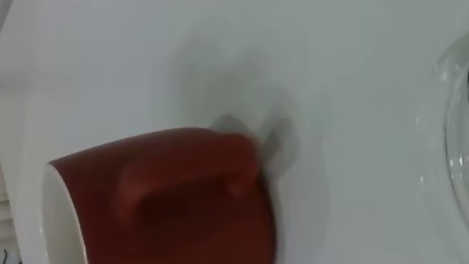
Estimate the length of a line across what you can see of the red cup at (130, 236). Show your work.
True span ≈ 11.0 cm
Edge pixels: (48, 253), (271, 208)
Span in the image = √((271 - 48)² + (253 - 208)²) = 227 px
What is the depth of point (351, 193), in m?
0.325
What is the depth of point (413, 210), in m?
0.292
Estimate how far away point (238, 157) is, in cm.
34.9
